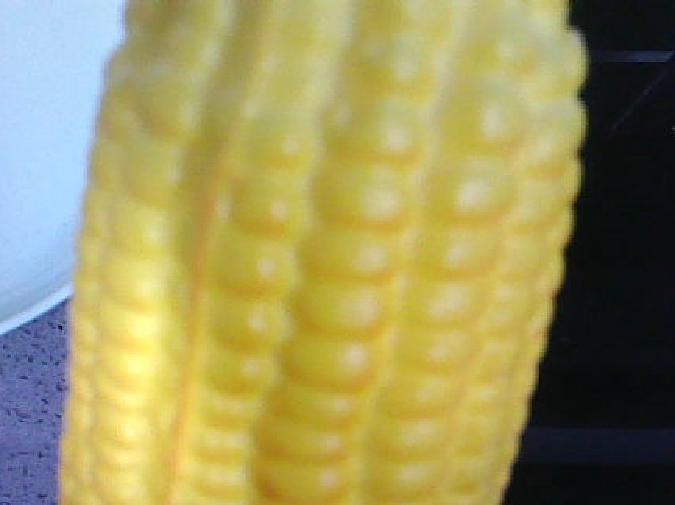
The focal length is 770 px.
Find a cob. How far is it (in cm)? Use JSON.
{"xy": [334, 183], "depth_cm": 6.4}
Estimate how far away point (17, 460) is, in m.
0.242
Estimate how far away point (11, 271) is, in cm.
24.4
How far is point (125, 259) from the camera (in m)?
0.069
